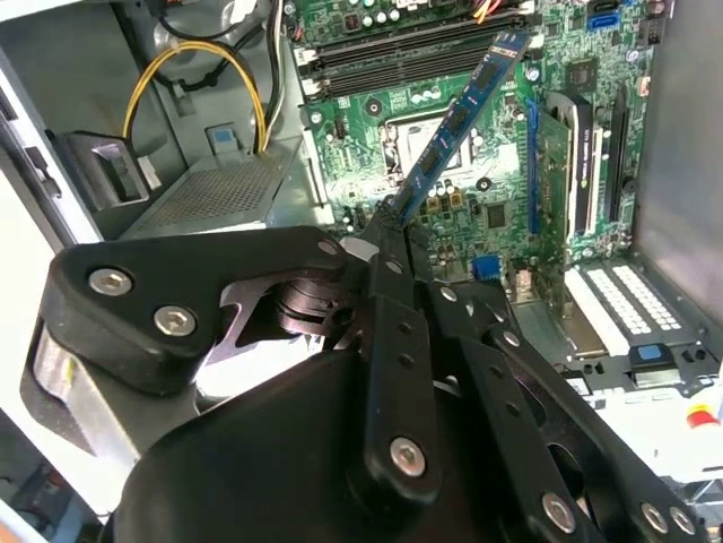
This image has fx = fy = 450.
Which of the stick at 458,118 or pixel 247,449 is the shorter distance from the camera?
Pixel 247,449.
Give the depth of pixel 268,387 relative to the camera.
About 0.073 m.
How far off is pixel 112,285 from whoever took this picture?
About 0.073 m.
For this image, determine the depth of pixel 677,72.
About 0.285 m.
